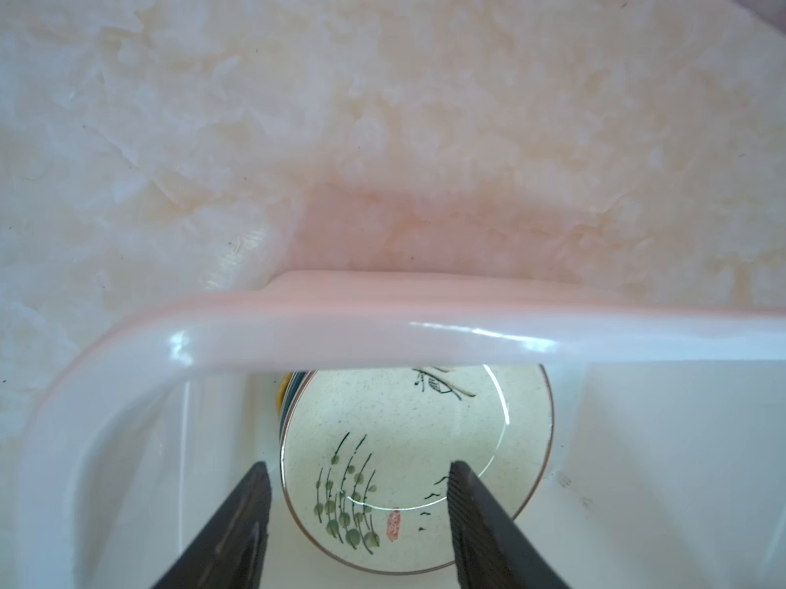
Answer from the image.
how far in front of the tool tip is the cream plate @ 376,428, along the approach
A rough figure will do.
8 cm
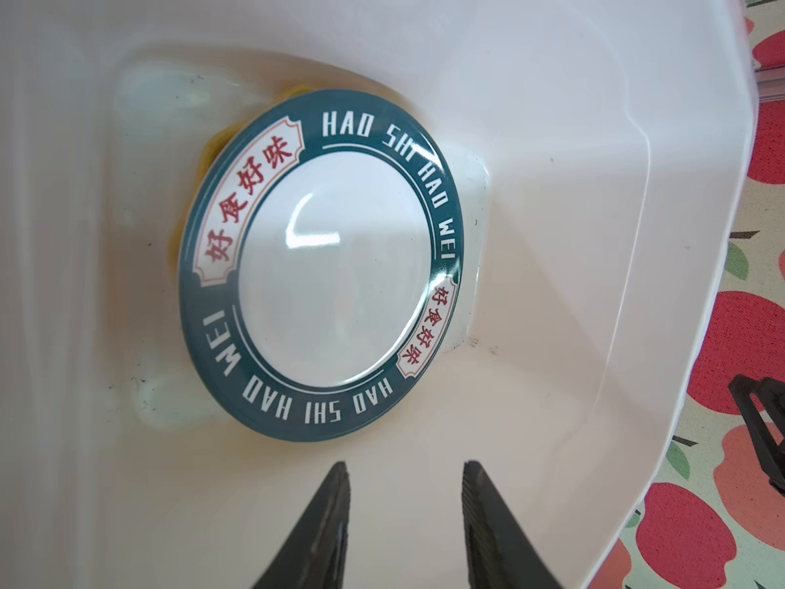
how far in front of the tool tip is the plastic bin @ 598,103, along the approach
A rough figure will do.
16 cm
